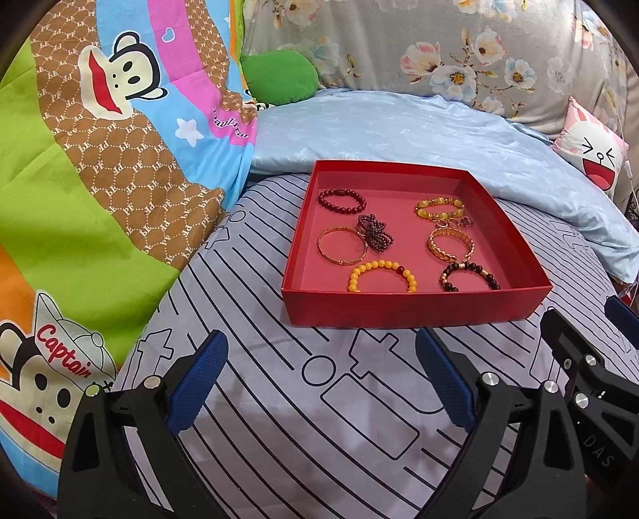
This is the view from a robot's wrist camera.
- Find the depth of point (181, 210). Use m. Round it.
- around 0.31 metres
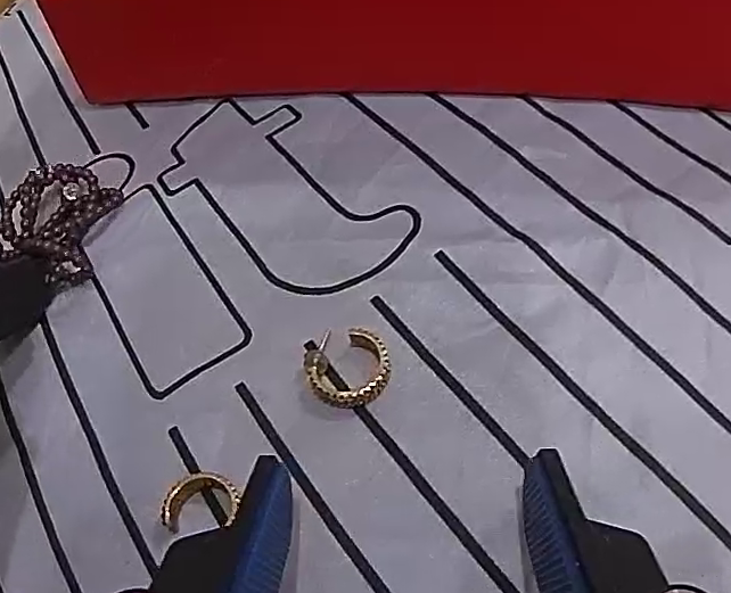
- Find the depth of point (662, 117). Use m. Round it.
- around 0.18 metres
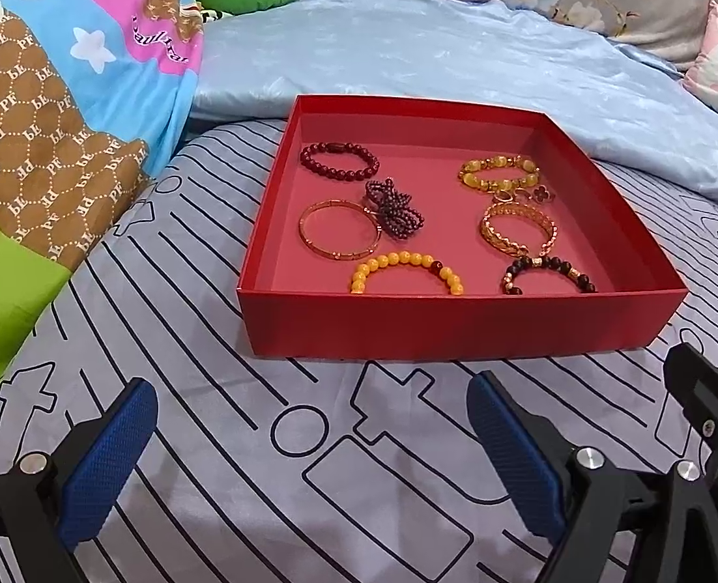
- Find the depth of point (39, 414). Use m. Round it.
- around 0.15 metres
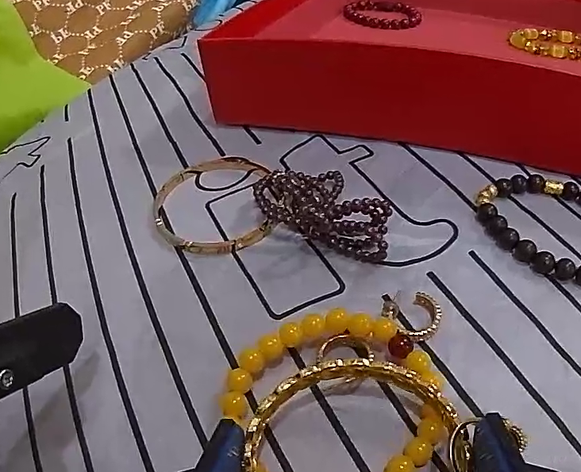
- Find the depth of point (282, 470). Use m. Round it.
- around 0.12 metres
